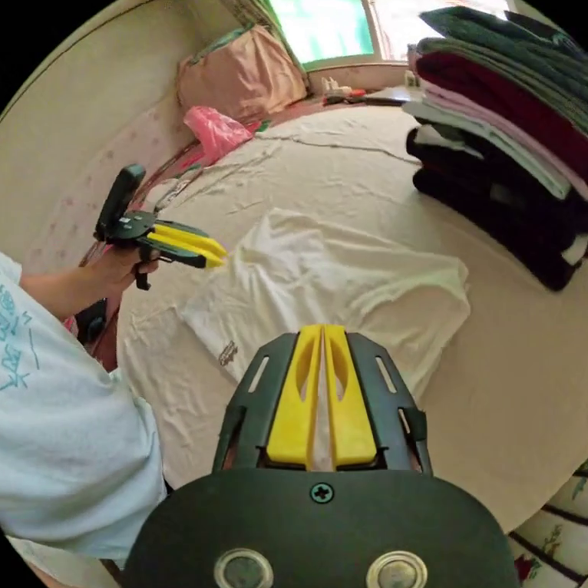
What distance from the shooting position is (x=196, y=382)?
0.278 meters

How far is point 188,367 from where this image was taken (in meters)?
0.296

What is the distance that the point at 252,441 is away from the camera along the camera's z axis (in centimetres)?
5.7

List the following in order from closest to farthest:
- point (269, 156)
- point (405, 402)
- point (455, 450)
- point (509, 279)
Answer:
1. point (405, 402)
2. point (455, 450)
3. point (509, 279)
4. point (269, 156)

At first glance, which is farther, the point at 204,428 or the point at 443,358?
the point at 204,428

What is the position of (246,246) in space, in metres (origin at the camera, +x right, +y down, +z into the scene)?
(-0.084, -0.086, 0.381)

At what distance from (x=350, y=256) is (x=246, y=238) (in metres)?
0.200

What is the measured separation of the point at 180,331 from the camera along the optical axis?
13.35 inches

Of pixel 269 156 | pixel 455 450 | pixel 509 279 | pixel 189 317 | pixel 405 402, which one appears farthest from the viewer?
pixel 269 156

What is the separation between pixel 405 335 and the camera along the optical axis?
0.209 m

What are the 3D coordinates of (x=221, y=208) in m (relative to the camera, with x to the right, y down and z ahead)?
(-0.174, -0.206, 0.492)

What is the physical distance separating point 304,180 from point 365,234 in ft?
0.721

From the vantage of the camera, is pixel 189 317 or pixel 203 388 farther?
pixel 189 317

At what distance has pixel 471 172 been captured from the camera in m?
0.215

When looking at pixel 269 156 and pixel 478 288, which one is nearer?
pixel 478 288

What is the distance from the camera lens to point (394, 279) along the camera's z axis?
25.0 cm

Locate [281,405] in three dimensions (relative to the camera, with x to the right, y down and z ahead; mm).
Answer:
(-5, 39, 69)

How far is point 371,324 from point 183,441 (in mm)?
302

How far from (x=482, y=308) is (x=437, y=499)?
257mm

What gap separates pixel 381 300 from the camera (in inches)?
9.35

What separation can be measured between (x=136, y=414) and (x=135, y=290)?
0.326 m

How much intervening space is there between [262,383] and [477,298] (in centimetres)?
27.0

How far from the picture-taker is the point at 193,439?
0.236 m
